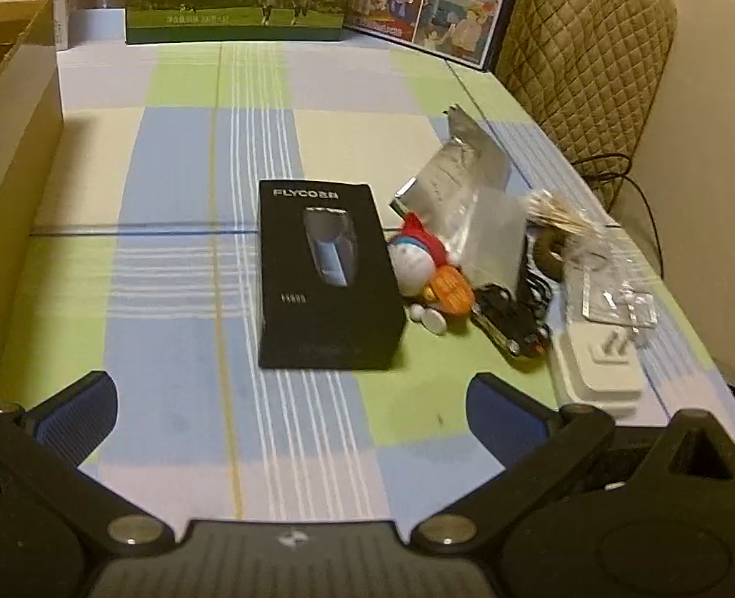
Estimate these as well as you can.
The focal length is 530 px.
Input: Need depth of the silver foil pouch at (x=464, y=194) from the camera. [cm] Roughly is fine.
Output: 39 cm
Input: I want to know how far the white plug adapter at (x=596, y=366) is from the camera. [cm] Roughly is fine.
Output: 32 cm
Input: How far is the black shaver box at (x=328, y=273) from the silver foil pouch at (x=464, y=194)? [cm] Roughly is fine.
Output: 14 cm
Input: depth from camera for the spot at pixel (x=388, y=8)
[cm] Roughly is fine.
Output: 63 cm
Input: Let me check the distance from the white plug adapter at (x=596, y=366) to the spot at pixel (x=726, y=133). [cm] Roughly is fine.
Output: 74 cm
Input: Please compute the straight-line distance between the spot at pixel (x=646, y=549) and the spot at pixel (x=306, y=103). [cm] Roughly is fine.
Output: 51 cm
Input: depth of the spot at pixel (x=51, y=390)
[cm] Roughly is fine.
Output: 25 cm
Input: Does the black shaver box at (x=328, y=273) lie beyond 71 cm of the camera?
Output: No
